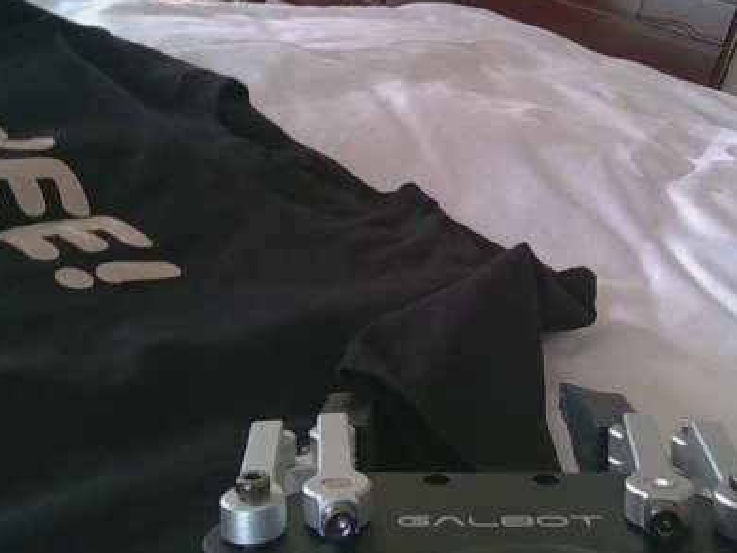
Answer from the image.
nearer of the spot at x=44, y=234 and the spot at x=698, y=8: spot at x=44, y=234
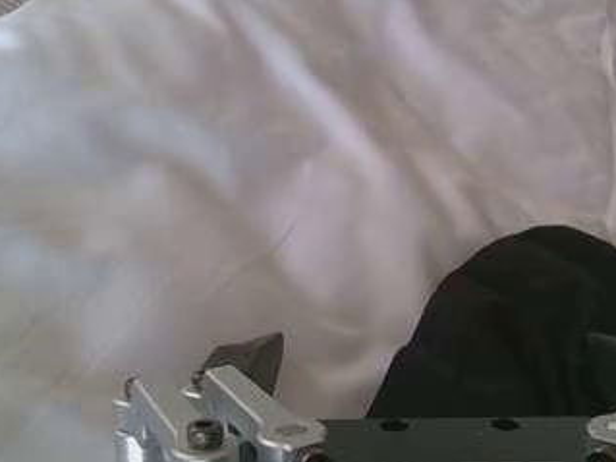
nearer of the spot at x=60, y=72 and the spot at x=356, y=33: spot at x=60, y=72
